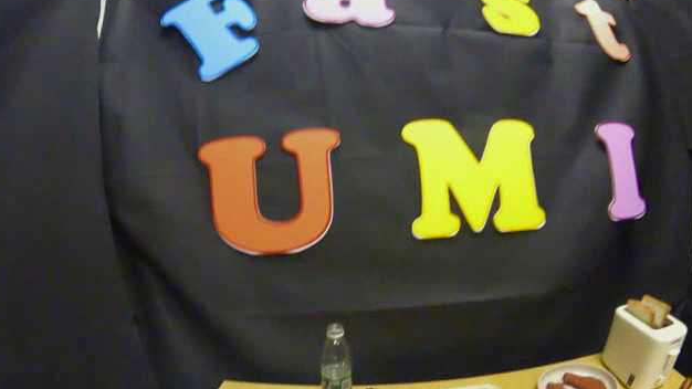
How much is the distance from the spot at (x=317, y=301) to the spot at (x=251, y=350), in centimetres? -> About 20.3 centimetres
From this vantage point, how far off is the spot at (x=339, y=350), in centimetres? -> About 56.4 centimetres
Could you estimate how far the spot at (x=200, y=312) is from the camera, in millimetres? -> About 704 millimetres
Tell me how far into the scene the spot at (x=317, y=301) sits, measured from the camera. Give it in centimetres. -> About 71.7 centimetres
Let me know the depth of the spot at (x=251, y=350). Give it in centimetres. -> About 69.4 centimetres
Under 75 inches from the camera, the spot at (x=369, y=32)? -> Yes
